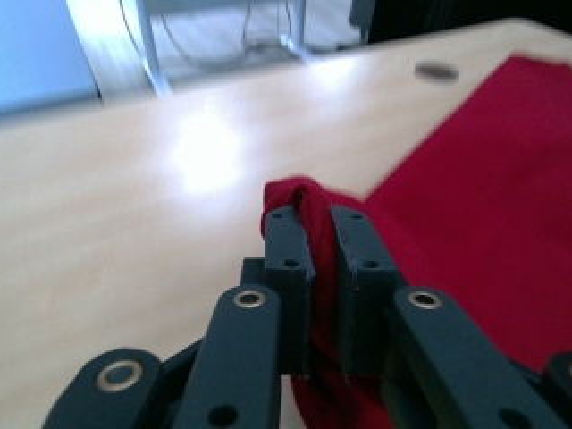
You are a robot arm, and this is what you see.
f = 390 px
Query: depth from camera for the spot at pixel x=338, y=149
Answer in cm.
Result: Roughly 35.8 cm
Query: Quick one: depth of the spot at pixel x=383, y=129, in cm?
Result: Roughly 38.0 cm
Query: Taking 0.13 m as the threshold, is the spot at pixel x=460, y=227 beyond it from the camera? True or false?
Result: True
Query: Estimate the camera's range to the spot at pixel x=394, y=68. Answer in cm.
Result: Roughly 49.1 cm
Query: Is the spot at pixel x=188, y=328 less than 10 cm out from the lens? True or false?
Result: False
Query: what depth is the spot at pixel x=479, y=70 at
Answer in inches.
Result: Roughly 18.8 in
